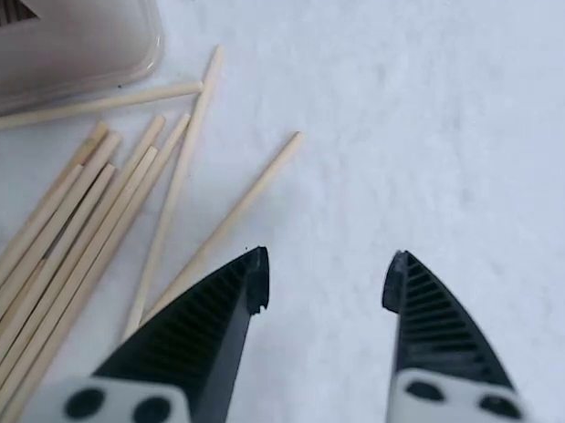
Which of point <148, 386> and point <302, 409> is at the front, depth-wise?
Point <148, 386>, I think.
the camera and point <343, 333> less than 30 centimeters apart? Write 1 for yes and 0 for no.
1
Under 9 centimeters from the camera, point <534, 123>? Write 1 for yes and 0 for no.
0
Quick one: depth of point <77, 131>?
Roughly 20.5 centimeters from the viewpoint.
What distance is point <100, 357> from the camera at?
Its depth is about 19.6 centimeters.
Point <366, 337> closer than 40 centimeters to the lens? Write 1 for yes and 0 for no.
1
